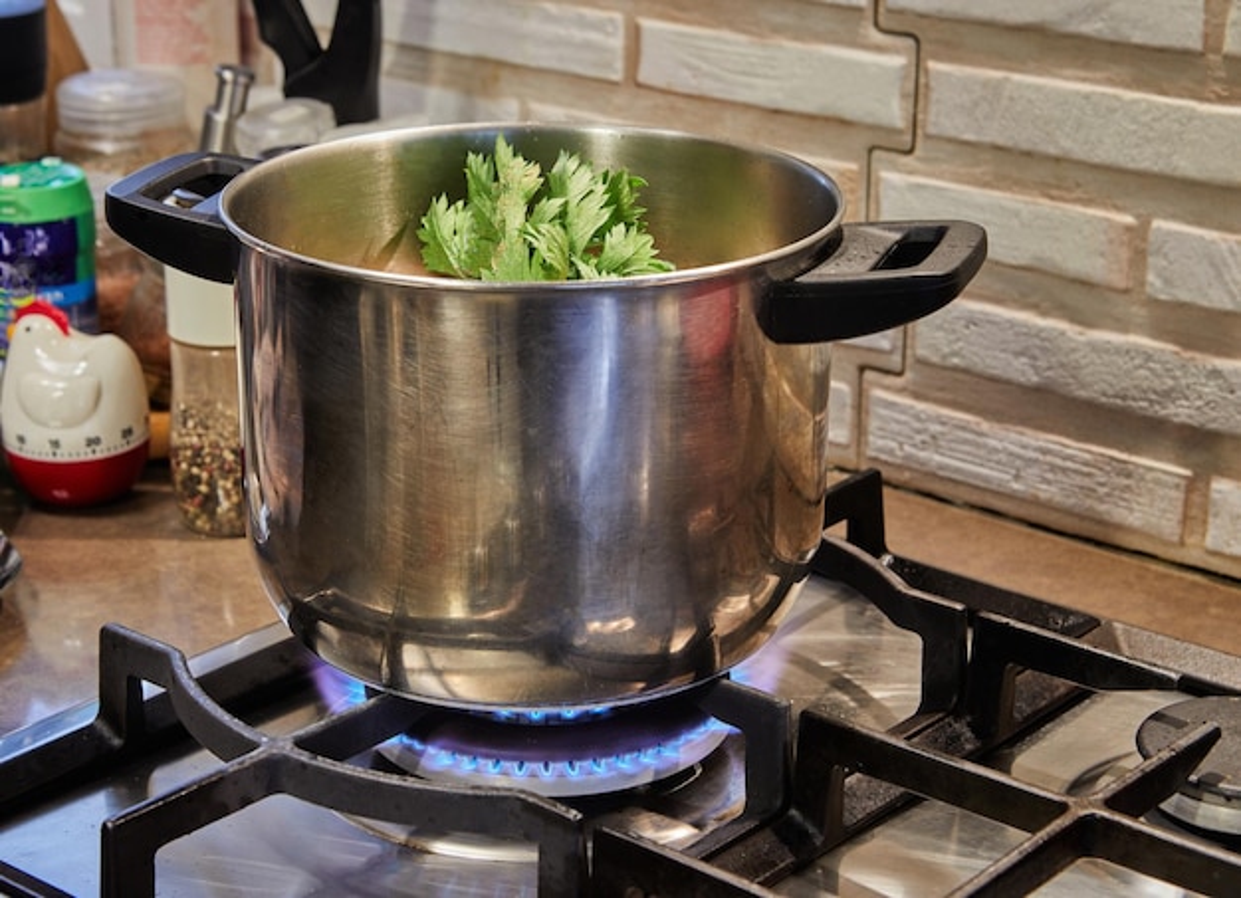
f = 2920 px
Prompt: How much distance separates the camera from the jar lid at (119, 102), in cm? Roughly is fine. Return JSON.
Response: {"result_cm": 147}

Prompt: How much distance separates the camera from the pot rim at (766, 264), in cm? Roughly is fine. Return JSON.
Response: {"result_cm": 98}

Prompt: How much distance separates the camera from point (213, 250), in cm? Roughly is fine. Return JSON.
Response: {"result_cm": 107}

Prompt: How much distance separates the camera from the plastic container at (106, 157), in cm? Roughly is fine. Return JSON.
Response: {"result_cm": 148}

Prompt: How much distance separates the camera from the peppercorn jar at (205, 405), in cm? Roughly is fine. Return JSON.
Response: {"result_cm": 131}

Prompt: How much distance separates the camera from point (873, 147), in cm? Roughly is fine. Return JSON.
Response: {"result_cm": 133}

